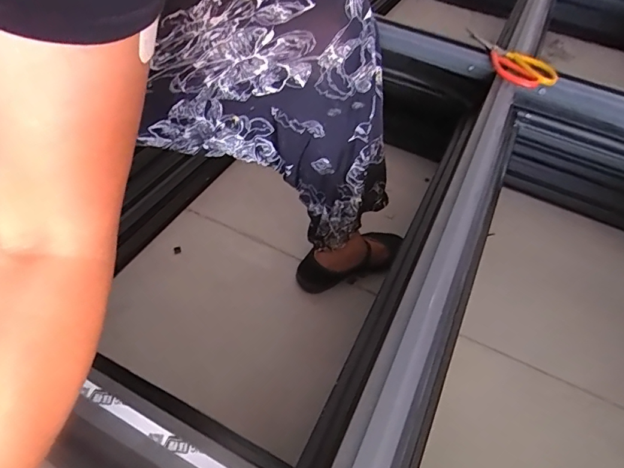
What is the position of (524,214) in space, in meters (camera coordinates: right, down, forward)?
(0.503, -0.046, 1.014)

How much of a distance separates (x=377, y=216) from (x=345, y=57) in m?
0.545

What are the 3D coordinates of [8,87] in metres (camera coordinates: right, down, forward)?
(-0.133, -0.064, 0.188)

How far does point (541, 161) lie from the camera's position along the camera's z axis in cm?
103.5

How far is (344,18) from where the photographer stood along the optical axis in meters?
0.492

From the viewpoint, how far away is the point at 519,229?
101.3 cm

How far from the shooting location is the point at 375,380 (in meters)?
0.349

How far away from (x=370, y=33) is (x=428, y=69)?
0.911 ft

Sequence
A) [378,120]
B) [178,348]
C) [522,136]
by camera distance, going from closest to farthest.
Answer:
[378,120] < [178,348] < [522,136]

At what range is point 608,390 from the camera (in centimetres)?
74.3

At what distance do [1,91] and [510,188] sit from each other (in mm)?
1127

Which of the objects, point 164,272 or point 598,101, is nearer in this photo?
point 598,101

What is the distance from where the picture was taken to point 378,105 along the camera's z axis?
601mm

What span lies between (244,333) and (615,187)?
86.7 cm

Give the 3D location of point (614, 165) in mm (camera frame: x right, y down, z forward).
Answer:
(611, -139, 869)

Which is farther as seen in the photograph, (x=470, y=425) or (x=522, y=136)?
(x=522, y=136)

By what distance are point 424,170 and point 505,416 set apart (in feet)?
2.052

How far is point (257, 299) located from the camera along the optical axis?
81.5cm

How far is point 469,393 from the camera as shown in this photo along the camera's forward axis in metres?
0.732

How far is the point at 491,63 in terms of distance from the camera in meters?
0.734

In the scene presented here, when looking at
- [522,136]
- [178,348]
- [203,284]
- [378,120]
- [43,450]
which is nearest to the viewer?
[43,450]

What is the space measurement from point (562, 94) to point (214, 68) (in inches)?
22.48

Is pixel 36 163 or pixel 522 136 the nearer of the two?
pixel 36 163
